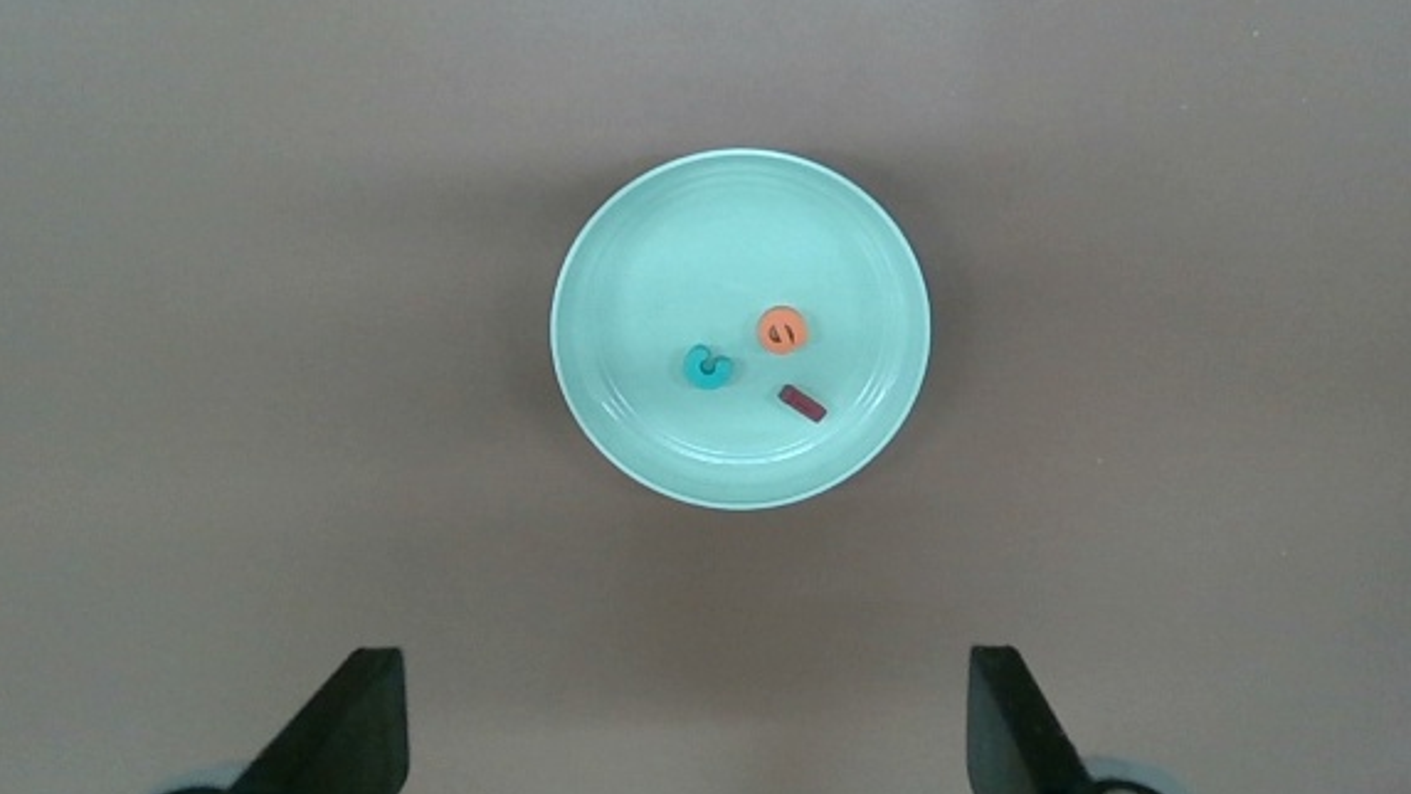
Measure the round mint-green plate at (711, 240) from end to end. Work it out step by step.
Real span: about 19.7 cm
Endpoints: (551, 330), (928, 330)
Span in pixels = 928 - 551 = 377 px
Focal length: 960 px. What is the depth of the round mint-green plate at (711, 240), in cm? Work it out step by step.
Distance = focal length * real span / span in pixels = 960 * 19.7 / 377 = 50.2 cm
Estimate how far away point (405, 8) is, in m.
0.474
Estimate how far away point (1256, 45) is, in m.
0.487
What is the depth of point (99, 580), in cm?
55.8
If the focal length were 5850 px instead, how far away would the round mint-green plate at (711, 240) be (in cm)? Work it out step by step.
Distance = focal length * real span / span in pixels = 5850 * 19.7 / 377 = 305.7 cm
